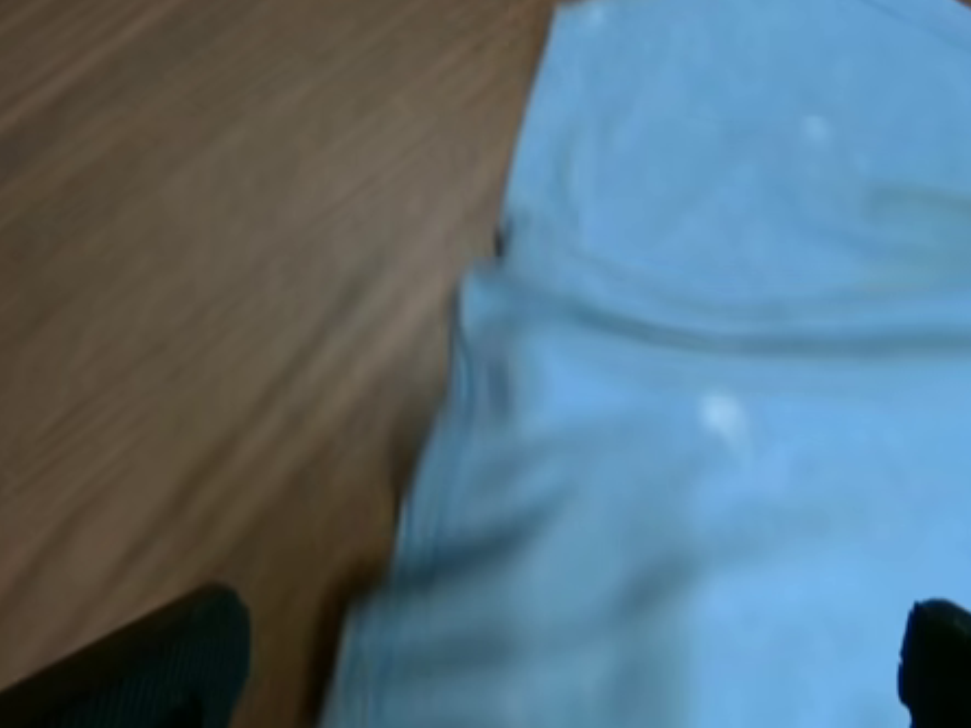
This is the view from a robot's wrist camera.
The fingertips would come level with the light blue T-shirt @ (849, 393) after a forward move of 14.7 cm.
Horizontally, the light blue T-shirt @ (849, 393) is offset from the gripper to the right.
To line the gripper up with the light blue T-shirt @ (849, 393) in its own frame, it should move 9.3 cm to the right and 4.2 cm down.
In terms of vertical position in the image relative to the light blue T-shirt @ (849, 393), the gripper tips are further down.
